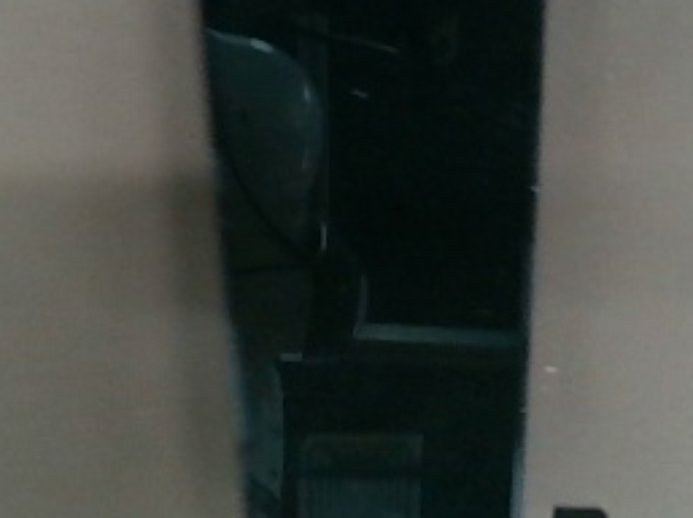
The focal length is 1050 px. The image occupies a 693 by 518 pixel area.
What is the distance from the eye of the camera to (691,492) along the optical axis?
0.29m

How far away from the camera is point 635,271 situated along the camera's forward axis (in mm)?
257

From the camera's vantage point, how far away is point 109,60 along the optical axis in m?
0.22

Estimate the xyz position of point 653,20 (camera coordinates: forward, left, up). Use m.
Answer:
(0.225, -0.067, 0.052)

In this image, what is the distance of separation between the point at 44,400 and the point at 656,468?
162 millimetres

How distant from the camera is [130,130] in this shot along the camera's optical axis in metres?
0.23

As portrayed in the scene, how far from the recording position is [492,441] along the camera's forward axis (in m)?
0.26

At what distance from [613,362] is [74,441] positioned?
139mm

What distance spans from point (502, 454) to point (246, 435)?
0.209 ft

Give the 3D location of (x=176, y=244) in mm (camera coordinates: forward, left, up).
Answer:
(244, 40, 4)

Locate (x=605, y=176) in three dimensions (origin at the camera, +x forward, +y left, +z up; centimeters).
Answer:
(24.4, -6.0, 2.0)

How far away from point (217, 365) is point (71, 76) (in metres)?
0.08

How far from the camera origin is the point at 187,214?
0.24 meters

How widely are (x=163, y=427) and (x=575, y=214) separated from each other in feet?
0.38

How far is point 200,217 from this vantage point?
0.791 feet

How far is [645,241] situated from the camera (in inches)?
9.98

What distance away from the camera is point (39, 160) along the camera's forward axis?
0.23 meters
